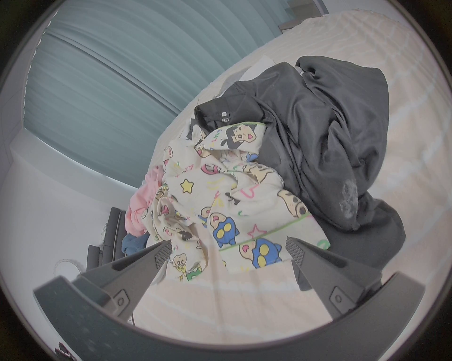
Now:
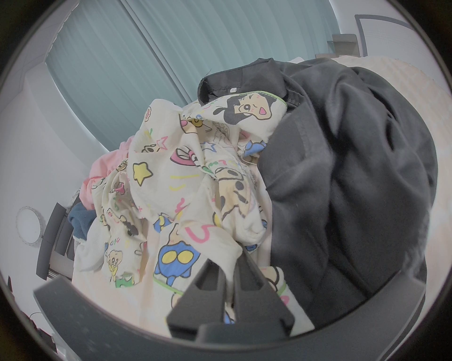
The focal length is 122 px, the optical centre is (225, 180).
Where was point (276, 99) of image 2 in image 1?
[256, 124]
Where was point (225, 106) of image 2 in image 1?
[226, 137]
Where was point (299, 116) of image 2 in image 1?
[273, 136]
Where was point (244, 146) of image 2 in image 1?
[245, 156]
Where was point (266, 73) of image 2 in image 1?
[245, 102]
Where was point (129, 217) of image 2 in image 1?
[181, 227]
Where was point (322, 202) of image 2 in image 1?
[294, 185]
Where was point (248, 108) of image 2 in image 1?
[240, 137]
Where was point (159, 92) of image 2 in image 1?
[146, 113]
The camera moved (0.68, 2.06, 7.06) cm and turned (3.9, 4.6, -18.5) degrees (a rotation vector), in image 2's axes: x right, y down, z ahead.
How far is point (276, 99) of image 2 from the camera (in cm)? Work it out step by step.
Same point in image 1: (256, 124)
Lens distortion: too large to triangulate
Estimated depth ≈ 9.0 cm
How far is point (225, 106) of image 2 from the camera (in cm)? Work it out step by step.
Same point in image 1: (226, 137)
Lens distortion: too large to triangulate
Estimated depth ≈ 10.1 cm
